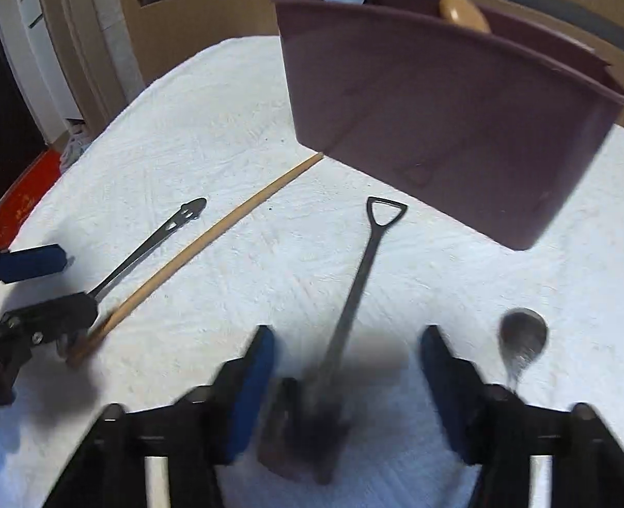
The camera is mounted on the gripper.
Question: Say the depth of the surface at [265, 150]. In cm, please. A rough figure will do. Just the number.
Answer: 21

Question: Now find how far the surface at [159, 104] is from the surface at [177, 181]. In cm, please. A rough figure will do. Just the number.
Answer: 14

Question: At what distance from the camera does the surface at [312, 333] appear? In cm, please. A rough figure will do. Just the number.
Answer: 14

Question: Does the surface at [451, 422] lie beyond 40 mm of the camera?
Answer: yep

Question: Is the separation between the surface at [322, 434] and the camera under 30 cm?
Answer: yep

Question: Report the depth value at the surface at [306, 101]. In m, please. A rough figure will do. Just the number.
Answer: 0.18

